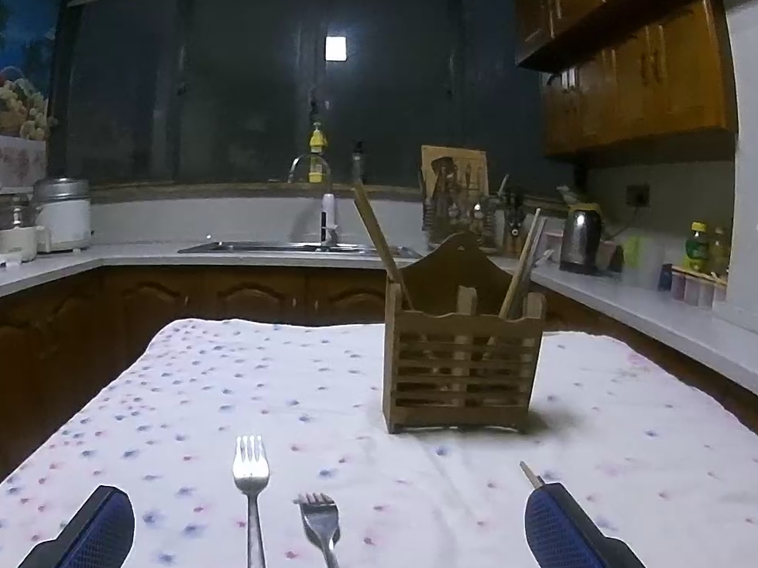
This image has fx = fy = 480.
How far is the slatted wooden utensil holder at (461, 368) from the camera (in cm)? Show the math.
True span ≈ 13.3 cm
Edge pixels: (459, 426), (466, 287)
Span in pixels = sqrt((466 - 459)^2 + (426 - 287)^2) = 139 px
Depth = focal length * true span / span in pixels = 480 * 13.3 / 139 = 45.9 cm
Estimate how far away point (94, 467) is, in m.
0.351
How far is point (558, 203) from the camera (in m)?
1.937
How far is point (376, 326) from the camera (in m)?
0.771
